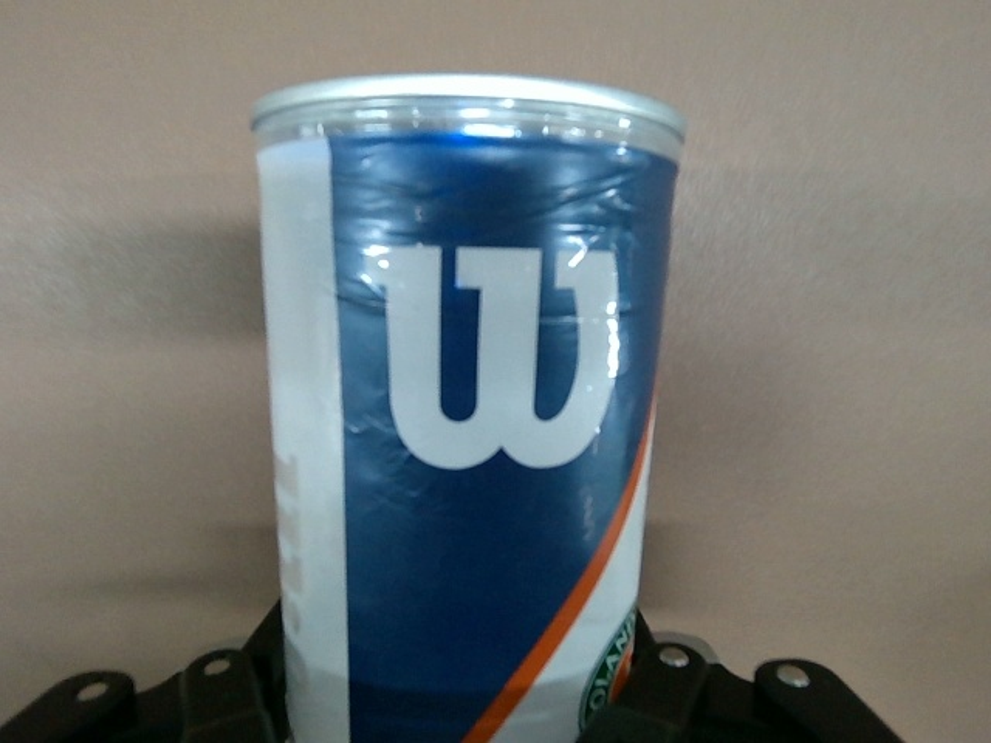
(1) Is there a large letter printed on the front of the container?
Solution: Yes, there is a large letter on the front.
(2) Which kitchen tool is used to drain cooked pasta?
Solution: A colander
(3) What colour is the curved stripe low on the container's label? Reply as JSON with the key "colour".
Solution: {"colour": "orange"}
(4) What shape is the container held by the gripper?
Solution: A cylinder
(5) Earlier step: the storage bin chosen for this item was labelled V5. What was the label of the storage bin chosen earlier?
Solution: V5
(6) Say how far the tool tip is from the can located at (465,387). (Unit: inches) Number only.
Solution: 3.8
